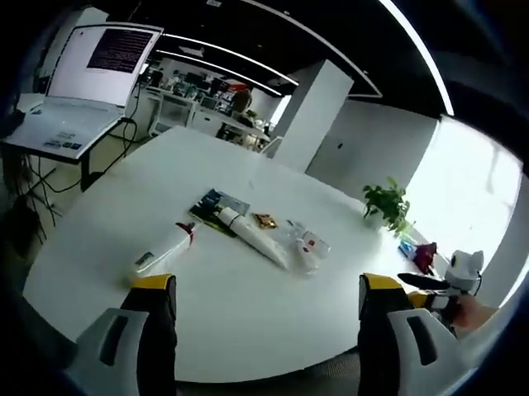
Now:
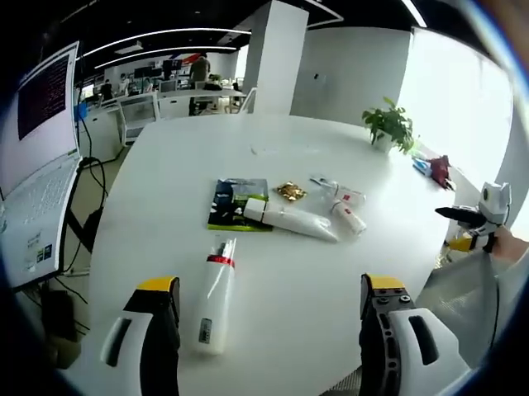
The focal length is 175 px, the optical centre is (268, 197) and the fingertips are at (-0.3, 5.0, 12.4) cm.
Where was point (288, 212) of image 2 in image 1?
[252, 229]
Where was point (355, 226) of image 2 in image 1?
[307, 263]
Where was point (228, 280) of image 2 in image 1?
[181, 242]
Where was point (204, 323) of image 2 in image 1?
[147, 255]
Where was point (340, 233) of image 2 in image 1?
[291, 266]
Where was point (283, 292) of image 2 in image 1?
[219, 279]
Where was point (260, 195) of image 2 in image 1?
[239, 212]
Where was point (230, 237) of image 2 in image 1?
[200, 226]
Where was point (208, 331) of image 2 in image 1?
[145, 261]
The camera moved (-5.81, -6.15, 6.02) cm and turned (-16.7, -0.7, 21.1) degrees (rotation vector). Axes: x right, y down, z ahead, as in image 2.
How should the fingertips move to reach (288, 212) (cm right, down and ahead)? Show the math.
In image 1: (252, 229)
Lens distortion: small
With the camera's turn undone = (252, 229) rotated by (16.7, 0.7, -21.1) degrees = (257, 182)
Disparity in x = 257 - 288 = -31 px
Pixels from centre = 257 - 268 = -11 px
Depth = (focal length × move right - pixels from centre × move ahead) / disparity = (175 × (-5.81) - (-11) × 6.02) / (-31) = (-1016.75 - (-66.22)) / (-31) = -950.53 / (-31) = 30.7 cm
Right of the camera = (x - centre x) × depth / focal length = (288 - 268) × 30.7 / 175 = 3.5 cm
Down from the camera = (y - centre y) × depth / focal length = (212 - 197) × 30.7 / 175 = 2.6 cm
Offset = (right, down, depth) - fingertips = (3.5, 2.6, 30.7) - (-0.3, 5.0, 12.4) = (3.8, -2.4, 18.3) cm
Between the fingers? no
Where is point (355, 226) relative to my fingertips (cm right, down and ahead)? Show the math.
In image 1: (307, 263)
Lens distortion: too large to triangulate
Depth by eye ≈ 32.0 cm
Right of the camera ≈ 17.6 cm
Down from the camera ≈ 5.8 cm
Offset = (right, down, depth) - fingertips = (17.6, 5.8, 32.0) - (-0.3, 5.0, 12.4) = (17.9, 0.8, 19.6) cm
Between the fingers? no
